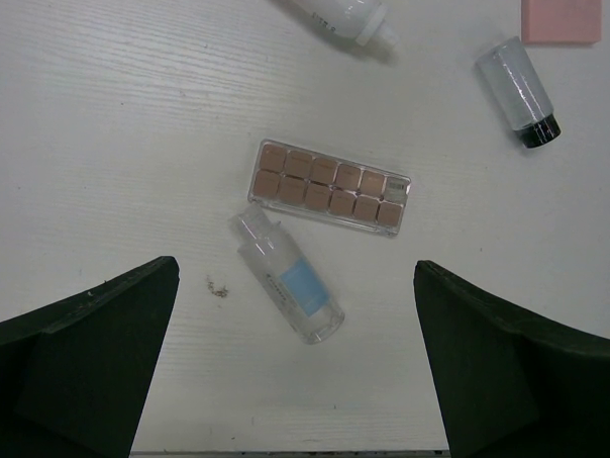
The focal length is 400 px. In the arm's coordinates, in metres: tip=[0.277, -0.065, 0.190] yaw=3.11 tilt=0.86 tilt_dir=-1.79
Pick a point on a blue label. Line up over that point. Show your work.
Blue label: pixel (299, 278)
Spot straight below the gripper: (259, 235)
Error right in the image ≈ 0.028 m
Error up in the image ≈ -0.031 m
Image right, in the arm's axes = (cos(yaw), sin(yaw)) = (cos(3.11), sin(3.11)) = (-1.000, 0.032)
Image up, in the arm's axes = (-sin(yaw), cos(yaw)) = (-0.032, -1.000)
Move = error right * image right + error up * image up = 0.028 * (-1.000, 0.032) + (-0.031) * (-0.032, -1.000) = (-0.027, 0.032) m
New position = tip + move = (0.277, -0.065) + (-0.027, 0.032) = (0.250, -0.033) m
Distance to move = sqrt((-0.027)^2 + 0.032^2) = 0.042 m
Lined up before the move (within 0.02 m)? 0.042 >= 0.02, so no
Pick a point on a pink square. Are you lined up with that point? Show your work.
Pink square: pixel (560, 10)
Spot straight below the gripper: (259, 235)
Error right in the image ≈ 0.266 m
Error up in the image ≈ 0.197 m
Image right, in the arm's axes = (cos(yaw), sin(yaw)) = (cos(3.11), sin(3.11)) = (-1.000, 0.032)
Image up, in the arm's axes = (-sin(yaw), cos(yaw)) = (-0.032, -1.000)
Move = error right * image right + error up * image up = 0.266 * (-1.000, 0.032) + 0.197 * (-0.032, -1.000) = (-0.272, -0.188) m
New position = tip + move = (0.277, -0.065) + (-0.272, -0.188) = (0.005, -0.253) m
Distance to move = sqrt((-0.272)^2 + (-0.188)^2) = 0.331 m
Lined up (within 0.02 m)? 0.331 >= 0.02, so no
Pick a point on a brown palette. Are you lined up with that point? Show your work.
Brown palette: pixel (297, 180)
Spot straight below the gripper: (259, 235)
Error right in the image ≈ 0.031 m
Error up in the image ≈ 0.042 m
Image right, in the arm's axes = (cos(yaw), sin(yaw)) = (cos(3.11), sin(3.11)) = (-1.000, 0.032)
Image up, in the arm's axes = (-sin(yaw), cos(yaw)) = (-0.032, -1.000)
Move = error right * image right + error up * image up = 0.031 * (-1.000, 0.032) + 0.042 * (-0.032, -1.000) = (-0.032, -0.041) m
New position = tip + move = (0.277, -0.065) + (-0.032, -0.041) = (0.245, -0.106) m
Distance to move = sqrt((-0.032)^2 + (-0.041)^2) = 0.052 m
Lined up (within 0.02 m)? 0.052 >= 0.02, so no
